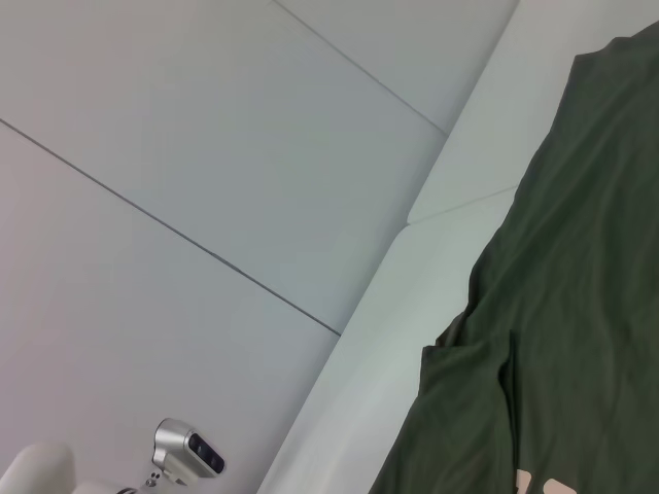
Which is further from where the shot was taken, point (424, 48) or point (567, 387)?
point (424, 48)

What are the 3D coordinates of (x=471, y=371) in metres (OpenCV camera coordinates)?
(0.118, 0.107, 0.549)

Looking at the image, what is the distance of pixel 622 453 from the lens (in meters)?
0.375

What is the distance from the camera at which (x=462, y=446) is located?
1.658ft

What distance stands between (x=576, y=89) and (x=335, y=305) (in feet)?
1.529

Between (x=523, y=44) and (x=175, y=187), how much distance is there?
22.44 inches

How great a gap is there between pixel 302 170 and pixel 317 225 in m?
0.090

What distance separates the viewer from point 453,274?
0.725m

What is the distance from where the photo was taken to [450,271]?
0.735 meters

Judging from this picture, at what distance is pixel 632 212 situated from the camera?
0.495 meters

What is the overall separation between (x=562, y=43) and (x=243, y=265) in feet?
1.763

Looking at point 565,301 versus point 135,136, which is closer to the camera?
point 565,301

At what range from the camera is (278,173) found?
95.7 cm

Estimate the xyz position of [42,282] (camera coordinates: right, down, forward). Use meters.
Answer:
(-0.391, 0.044, 0.840)

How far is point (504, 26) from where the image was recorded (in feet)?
3.619

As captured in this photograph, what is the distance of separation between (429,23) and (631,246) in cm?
69.7

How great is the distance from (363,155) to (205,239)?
0.287 metres

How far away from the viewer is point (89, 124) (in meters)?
0.872

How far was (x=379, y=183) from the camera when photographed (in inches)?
39.76

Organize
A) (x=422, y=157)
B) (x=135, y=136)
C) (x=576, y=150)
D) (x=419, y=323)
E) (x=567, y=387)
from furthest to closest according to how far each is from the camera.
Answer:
(x=422, y=157), (x=135, y=136), (x=419, y=323), (x=576, y=150), (x=567, y=387)

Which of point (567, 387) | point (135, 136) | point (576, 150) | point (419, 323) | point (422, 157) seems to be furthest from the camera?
point (422, 157)

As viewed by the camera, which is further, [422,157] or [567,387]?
[422,157]

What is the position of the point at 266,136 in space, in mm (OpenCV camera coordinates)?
(-107, -173, 954)
